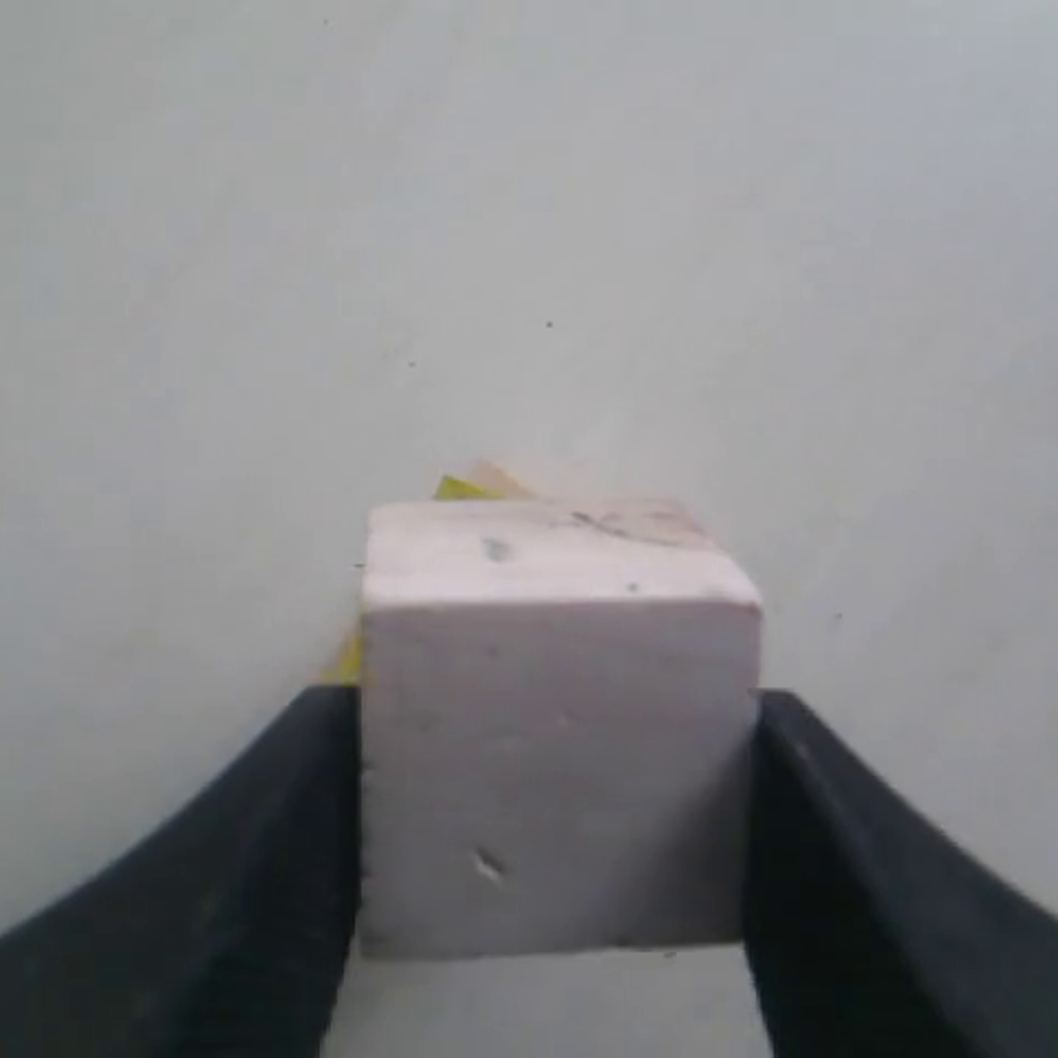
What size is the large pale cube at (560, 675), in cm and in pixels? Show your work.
Real size ≈ 5.1 cm
Edge pixels: (560, 503), (560, 951)
Size in the image = 951 - 503 = 448 px
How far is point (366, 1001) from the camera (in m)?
0.35
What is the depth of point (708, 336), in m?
0.37
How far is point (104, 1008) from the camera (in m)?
0.06
